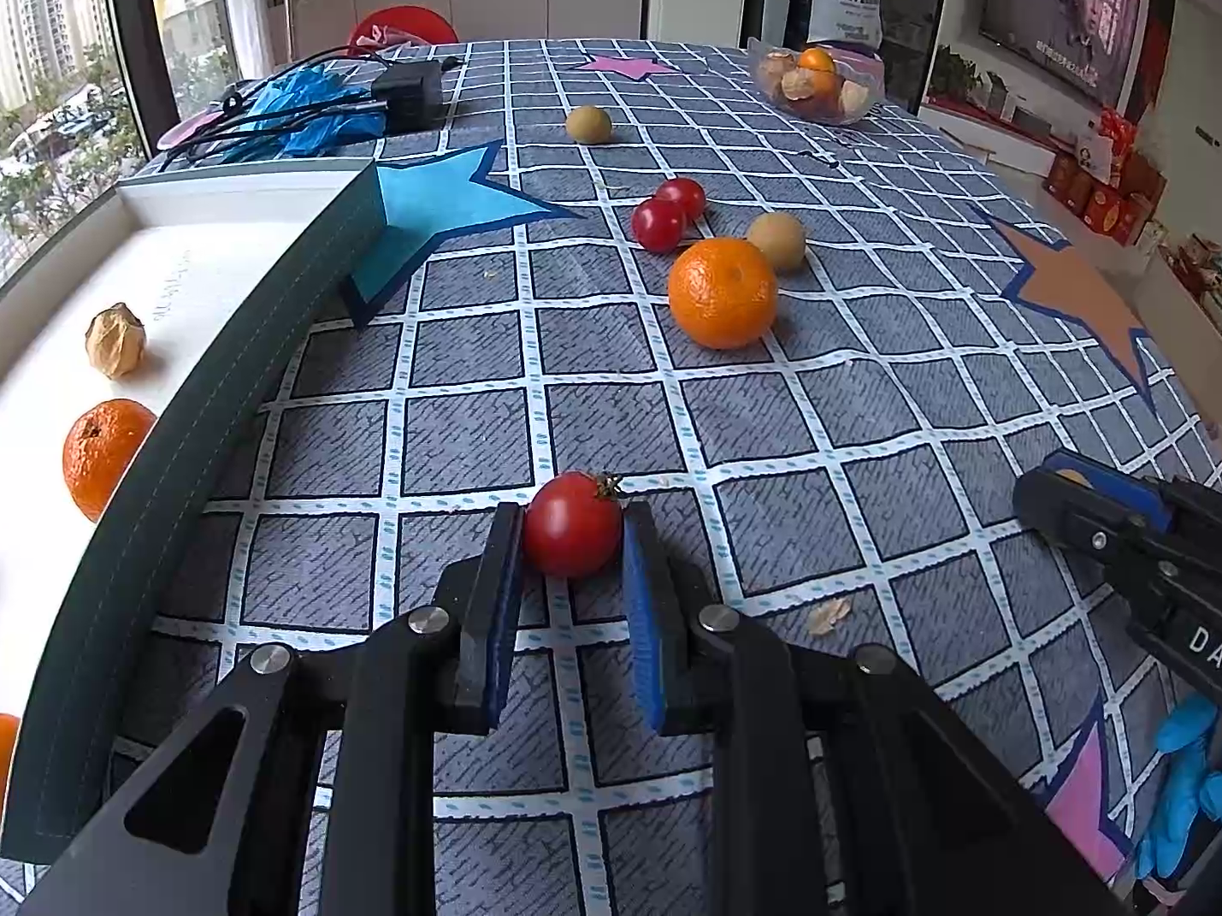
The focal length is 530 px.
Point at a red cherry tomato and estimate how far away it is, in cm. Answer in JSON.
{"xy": [573, 525], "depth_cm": 10.9}
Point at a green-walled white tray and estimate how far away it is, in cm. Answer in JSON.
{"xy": [182, 395], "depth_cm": 11.2}
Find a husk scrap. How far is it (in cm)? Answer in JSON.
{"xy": [829, 615], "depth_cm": 11.0}
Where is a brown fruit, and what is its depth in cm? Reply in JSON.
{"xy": [776, 241], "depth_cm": 19.4}
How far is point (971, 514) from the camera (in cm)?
12.7
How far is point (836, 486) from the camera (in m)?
0.136
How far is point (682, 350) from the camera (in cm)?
17.3
